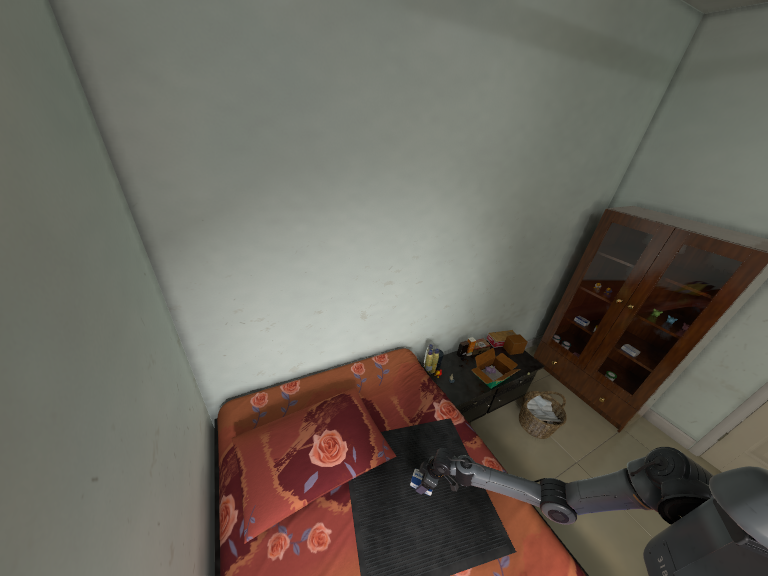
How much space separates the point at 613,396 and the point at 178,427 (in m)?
2.732

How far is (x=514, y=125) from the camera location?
4.775 feet

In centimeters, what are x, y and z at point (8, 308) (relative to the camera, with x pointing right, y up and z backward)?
(-53.1, -2.9, -39.7)

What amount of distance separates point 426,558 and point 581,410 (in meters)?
1.950

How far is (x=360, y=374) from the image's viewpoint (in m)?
1.689

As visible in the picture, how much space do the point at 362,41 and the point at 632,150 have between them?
2156 mm

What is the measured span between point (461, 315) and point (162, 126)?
6.222 feet

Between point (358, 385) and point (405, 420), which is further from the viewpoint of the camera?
point (358, 385)

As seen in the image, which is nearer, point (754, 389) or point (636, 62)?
point (636, 62)

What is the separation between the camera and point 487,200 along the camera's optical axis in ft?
5.356

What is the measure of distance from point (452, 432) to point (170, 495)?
45.84 inches

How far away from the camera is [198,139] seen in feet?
3.005

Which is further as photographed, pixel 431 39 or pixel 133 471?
pixel 431 39

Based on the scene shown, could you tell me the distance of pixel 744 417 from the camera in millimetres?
1809

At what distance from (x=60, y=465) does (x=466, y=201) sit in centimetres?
166.5

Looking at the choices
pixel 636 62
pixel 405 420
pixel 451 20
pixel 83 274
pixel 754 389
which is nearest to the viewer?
pixel 83 274

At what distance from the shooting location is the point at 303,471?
111.6cm

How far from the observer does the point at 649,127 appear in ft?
6.467

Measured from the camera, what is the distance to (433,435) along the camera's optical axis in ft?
4.654

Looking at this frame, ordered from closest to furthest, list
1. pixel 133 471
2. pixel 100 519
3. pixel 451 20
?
1. pixel 100 519
2. pixel 133 471
3. pixel 451 20

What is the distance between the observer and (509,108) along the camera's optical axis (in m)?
1.391

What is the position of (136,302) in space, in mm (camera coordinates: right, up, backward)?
(-739, -43, -837)

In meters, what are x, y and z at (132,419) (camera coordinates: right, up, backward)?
(-0.611, -0.319, -0.681)
